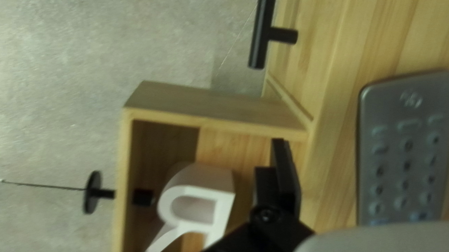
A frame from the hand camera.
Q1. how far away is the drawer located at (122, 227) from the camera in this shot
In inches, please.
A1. Its depth is about 9.0 in.

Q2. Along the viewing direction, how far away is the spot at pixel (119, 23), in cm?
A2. Approximately 33.3 cm.

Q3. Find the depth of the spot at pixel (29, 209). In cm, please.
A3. Looks like 39.0 cm.

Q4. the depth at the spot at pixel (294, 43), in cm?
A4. About 26.6 cm from the camera.

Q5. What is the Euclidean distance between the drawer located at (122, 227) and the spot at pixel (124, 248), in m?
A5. roughly 0.022 m

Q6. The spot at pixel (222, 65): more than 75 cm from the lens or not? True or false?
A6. False

